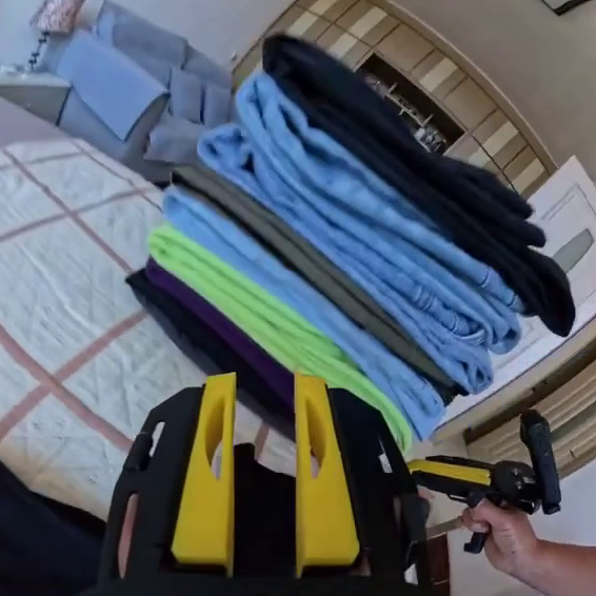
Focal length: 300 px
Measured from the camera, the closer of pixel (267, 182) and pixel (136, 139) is pixel (267, 182).
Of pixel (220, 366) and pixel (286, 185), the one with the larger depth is pixel (220, 366).
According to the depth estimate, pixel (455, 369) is 37.4 cm from the camera.
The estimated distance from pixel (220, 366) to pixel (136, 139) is 170.1 cm.
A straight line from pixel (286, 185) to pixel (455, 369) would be 31.9 cm long.
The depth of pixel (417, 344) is 37.7 cm.
